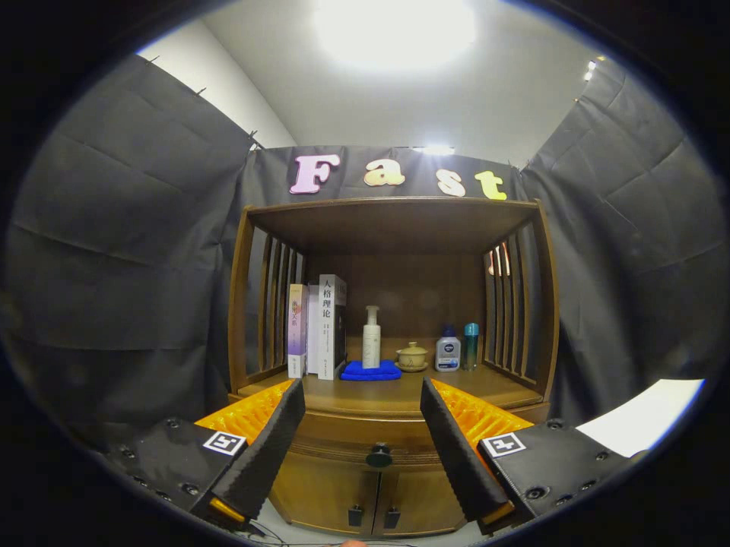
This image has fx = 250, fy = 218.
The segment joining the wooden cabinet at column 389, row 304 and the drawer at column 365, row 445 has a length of 18 in.
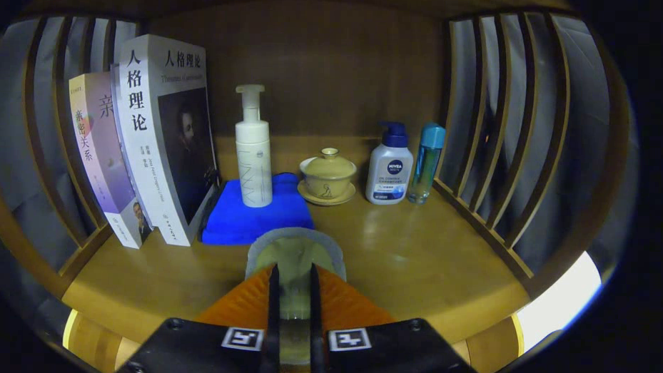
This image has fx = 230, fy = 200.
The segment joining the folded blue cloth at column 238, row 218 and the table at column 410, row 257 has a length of 8 in.
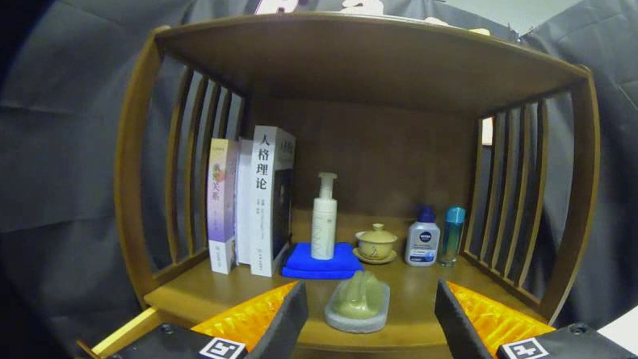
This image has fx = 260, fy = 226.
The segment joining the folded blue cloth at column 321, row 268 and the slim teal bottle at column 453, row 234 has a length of 10 in.
